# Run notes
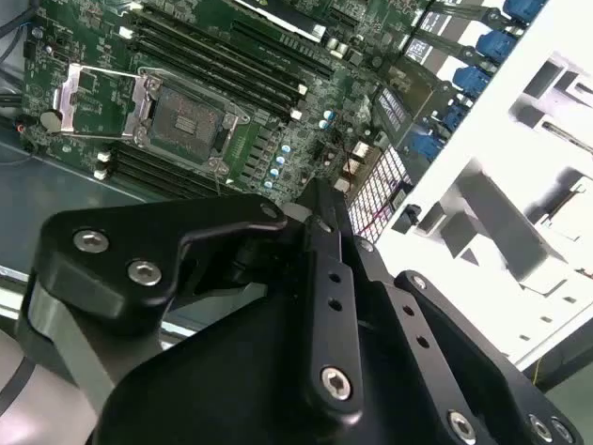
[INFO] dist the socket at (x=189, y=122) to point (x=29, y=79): 5.6 in
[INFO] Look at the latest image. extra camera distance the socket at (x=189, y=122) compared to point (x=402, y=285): 8.8 in
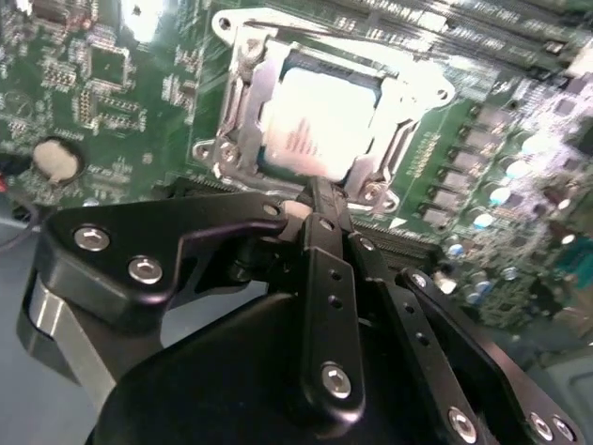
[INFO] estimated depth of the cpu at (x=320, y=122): 6.3 in
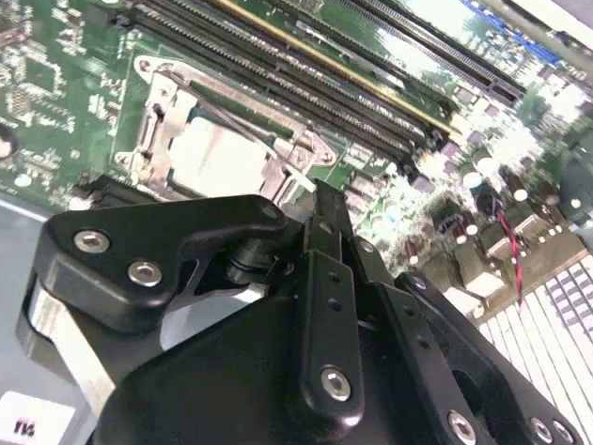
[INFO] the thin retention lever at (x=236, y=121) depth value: 7.0 in
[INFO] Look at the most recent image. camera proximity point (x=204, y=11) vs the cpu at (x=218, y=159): point (x=204, y=11)
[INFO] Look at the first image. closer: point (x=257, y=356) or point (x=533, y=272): point (x=257, y=356)
